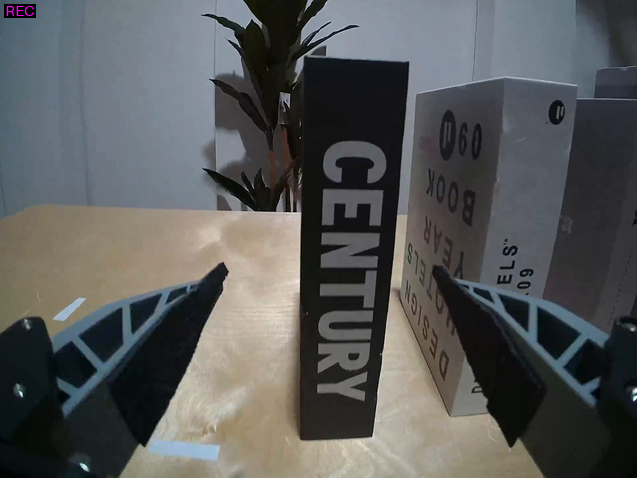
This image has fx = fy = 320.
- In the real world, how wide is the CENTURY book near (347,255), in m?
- I'd estimate 0.046 m.
